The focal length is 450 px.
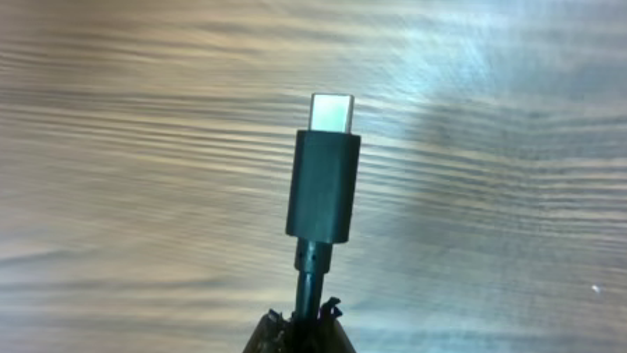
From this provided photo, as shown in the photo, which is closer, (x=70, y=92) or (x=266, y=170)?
(x=266, y=170)

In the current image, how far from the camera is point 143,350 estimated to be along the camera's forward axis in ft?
0.83

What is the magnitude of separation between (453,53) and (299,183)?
125 millimetres

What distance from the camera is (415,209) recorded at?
0.20 meters

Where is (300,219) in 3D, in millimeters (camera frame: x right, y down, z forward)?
(-2, 8, 88)

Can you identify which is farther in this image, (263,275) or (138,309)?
(138,309)

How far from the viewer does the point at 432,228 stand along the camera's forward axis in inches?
7.79

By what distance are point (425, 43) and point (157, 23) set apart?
13.0 cm

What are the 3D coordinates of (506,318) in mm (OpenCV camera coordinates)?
(83, 61, 194)

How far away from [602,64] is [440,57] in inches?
2.35

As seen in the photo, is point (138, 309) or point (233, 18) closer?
point (233, 18)

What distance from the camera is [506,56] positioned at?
0.18 meters

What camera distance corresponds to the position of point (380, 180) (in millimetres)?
201

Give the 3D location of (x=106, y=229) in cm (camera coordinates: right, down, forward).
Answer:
(-11.4, 2.9, 25.0)

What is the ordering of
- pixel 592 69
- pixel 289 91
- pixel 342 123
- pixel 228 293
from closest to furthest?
pixel 342 123
pixel 592 69
pixel 289 91
pixel 228 293

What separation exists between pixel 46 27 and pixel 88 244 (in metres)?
0.12

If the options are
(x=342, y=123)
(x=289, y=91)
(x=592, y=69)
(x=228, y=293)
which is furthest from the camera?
(x=228, y=293)

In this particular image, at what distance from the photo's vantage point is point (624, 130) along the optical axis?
0.561ft

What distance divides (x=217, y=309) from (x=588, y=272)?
173mm

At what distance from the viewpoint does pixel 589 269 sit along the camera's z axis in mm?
182

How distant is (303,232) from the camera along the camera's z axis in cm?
8.8

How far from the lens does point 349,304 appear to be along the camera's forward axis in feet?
0.70

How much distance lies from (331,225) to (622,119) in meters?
0.14
